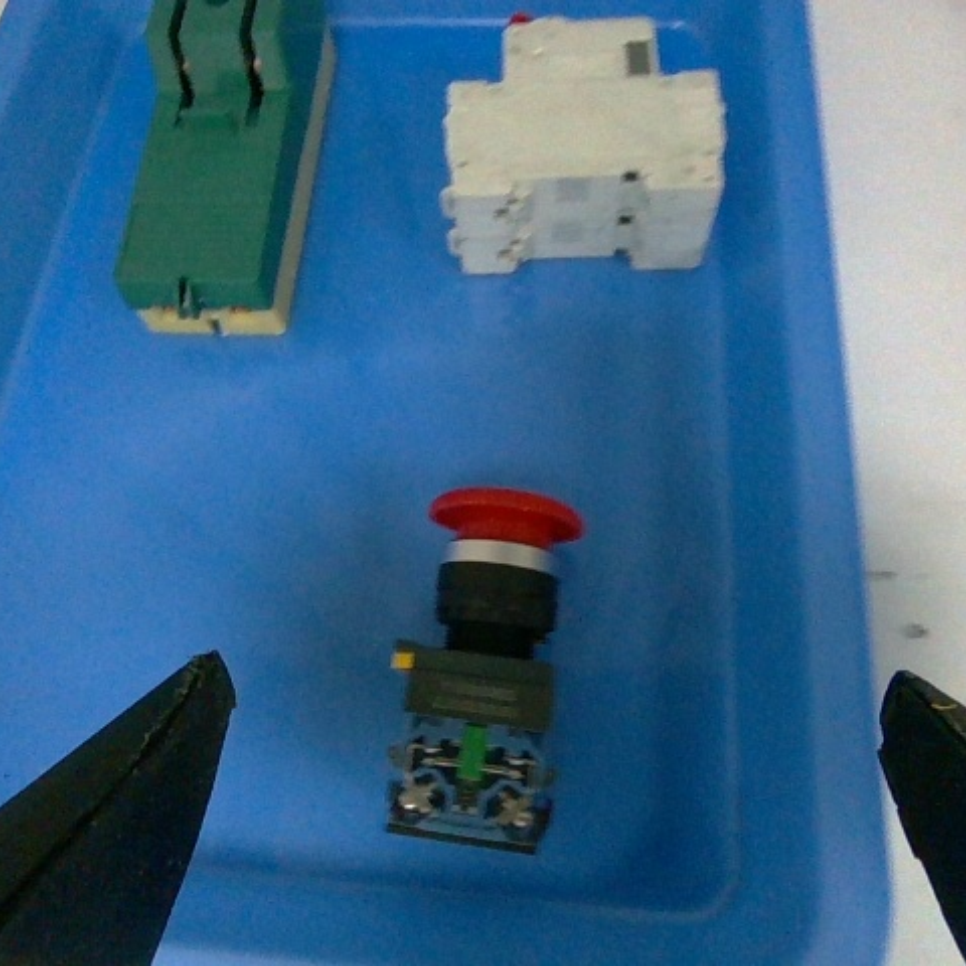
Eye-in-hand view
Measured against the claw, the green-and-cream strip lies left.
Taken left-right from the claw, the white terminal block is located 0.022 m to the right.
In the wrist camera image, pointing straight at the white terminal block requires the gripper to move up.
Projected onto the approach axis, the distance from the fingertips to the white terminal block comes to 0.160 m.
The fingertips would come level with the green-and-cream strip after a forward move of 0.172 m.
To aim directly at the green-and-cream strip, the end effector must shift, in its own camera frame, up.
